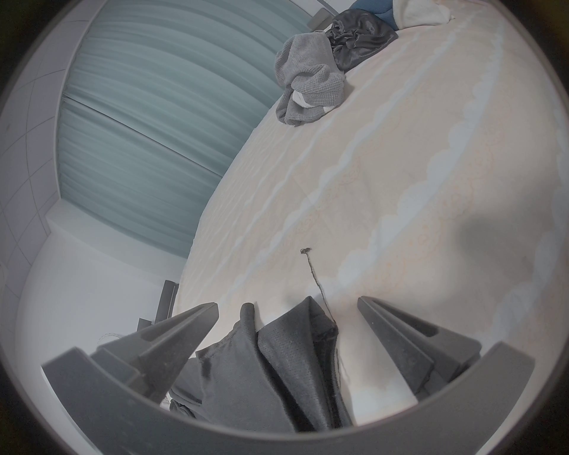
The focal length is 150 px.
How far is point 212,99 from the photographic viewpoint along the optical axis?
955mm

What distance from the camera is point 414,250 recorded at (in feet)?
0.20

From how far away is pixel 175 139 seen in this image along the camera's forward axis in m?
1.11

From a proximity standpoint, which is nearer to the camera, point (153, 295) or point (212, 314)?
point (212, 314)

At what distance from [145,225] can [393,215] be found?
2626 mm

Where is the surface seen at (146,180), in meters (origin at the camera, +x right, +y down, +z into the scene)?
(-1.563, -0.533, 1.324)

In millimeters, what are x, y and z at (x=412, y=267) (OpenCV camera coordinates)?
(63, 20, 60)

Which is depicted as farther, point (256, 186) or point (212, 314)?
point (256, 186)

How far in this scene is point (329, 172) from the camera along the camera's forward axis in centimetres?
13.7

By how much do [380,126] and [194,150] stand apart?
5.221 feet

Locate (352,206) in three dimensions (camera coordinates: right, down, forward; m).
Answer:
(0.049, -0.015, 0.103)

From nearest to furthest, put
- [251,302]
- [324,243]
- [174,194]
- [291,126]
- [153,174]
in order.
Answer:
[324,243]
[251,302]
[291,126]
[153,174]
[174,194]

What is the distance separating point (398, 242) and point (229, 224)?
0.33 metres

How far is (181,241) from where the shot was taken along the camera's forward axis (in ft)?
6.82

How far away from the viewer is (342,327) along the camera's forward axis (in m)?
0.07

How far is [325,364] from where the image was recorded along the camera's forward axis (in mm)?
66

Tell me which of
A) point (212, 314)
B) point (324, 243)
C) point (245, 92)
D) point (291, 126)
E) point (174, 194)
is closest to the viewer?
point (212, 314)

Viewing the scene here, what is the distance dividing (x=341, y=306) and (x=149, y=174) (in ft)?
6.66

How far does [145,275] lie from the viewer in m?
1.66

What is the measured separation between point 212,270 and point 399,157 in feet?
1.21

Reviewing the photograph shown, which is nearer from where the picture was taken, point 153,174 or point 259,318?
point 259,318

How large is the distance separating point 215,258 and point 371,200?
337 millimetres

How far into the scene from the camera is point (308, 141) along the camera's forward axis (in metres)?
0.20
